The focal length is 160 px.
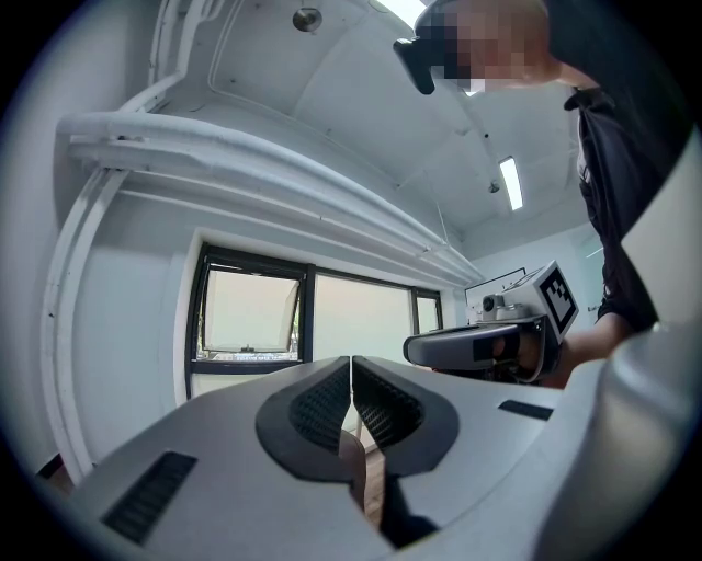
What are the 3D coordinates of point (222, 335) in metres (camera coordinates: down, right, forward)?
(0.524, -1.161, 1.233)

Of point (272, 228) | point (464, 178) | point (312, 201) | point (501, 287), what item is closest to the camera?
point (312, 201)

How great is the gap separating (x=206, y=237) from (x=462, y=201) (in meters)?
3.867

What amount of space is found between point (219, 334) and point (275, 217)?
115.2cm

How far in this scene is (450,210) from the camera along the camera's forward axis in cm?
300.5

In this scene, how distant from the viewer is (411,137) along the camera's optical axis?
166.7 cm

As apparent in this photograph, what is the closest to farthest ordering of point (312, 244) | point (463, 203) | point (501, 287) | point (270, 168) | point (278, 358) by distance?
point (270, 168) → point (312, 244) → point (278, 358) → point (501, 287) → point (463, 203)

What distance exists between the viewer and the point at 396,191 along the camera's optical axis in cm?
223.8

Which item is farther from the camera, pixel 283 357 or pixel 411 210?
pixel 411 210

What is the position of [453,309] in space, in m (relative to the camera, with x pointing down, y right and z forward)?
(0.592, 1.933, 2.791)

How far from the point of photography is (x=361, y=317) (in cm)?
190.1

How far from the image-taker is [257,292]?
4.711ft

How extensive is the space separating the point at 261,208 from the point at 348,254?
83.7 centimetres

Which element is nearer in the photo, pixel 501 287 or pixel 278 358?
pixel 278 358

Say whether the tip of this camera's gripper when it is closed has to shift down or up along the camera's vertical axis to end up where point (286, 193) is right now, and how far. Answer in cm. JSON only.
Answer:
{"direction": "up", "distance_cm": 57.9}

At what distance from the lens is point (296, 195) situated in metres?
0.954

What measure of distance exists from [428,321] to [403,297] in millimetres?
801

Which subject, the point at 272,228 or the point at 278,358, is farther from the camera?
the point at 278,358

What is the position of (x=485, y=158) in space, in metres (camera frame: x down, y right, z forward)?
(-1.800, 2.017, 1.736)

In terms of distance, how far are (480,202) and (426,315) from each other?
2.572 meters

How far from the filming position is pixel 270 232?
1138 mm

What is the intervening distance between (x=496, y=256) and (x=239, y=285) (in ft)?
15.149

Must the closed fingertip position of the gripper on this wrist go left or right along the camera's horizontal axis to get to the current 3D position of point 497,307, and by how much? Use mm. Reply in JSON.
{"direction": "right", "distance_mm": 161}

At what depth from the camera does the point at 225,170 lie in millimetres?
690

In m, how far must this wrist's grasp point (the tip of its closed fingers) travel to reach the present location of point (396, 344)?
2.299

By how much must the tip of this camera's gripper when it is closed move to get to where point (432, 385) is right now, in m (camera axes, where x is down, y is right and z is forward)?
(-0.005, 0.029, -0.048)

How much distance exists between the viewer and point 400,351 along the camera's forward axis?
7.094ft
